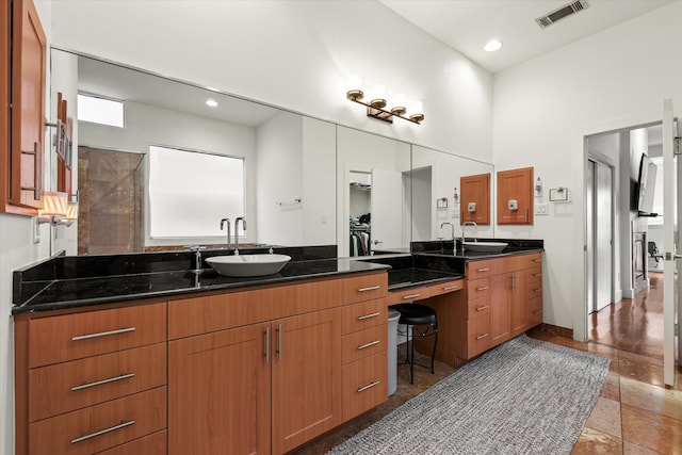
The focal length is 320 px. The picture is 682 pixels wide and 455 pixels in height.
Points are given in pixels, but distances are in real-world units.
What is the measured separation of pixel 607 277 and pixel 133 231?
5.71 metres

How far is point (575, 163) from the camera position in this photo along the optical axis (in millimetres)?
3350

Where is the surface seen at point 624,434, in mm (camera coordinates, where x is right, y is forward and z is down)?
(1624, 1803, 1182)

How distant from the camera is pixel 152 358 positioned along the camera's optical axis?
116 centimetres

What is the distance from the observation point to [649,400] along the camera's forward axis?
84.9 inches

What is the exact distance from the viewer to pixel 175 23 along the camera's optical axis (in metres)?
1.78

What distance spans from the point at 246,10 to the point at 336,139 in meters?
1.02

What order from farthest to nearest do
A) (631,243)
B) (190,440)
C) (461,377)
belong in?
(631,243), (461,377), (190,440)

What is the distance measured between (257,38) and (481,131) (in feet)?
9.57

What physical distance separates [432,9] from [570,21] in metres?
1.42

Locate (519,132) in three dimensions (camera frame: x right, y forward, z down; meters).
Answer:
(2.18, 3.84, -1.16)

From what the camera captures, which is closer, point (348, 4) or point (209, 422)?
point (209, 422)

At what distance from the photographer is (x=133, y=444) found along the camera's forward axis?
1.12 metres

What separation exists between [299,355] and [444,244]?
2383 mm

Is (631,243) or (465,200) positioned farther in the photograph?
(631,243)

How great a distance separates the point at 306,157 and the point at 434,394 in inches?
77.0

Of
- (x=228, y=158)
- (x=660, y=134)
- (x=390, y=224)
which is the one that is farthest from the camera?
(x=660, y=134)

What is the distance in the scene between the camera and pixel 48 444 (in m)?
0.98

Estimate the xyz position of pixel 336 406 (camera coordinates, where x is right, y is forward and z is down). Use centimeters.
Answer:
(-3, 170, 96)

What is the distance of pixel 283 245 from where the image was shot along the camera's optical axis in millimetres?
2205

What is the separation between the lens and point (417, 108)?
305 cm

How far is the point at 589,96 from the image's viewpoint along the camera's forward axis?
3.30 meters

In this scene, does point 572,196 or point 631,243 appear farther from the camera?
point 631,243
